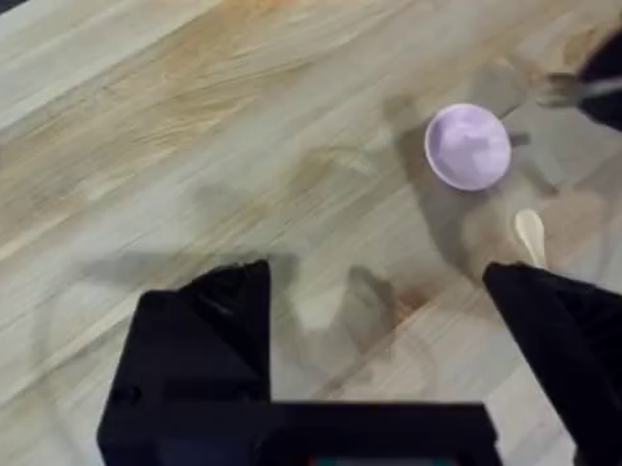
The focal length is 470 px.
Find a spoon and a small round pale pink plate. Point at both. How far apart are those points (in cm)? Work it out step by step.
Spoon: pixel (529, 227), depth ≈ 50.3 cm
Small round pale pink plate: pixel (465, 136), depth ≈ 51.1 cm
Offset across the image ≈ 11.8 cm
Depth offset = 51.1 - 50.3 = 0.8 cm
Distance = √(offset across the image² + depth offset²) = √(11.8² + 0.8²) = 11.8 cm
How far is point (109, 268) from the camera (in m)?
0.466
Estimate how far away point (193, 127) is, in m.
0.500
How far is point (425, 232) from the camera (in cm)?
49.5
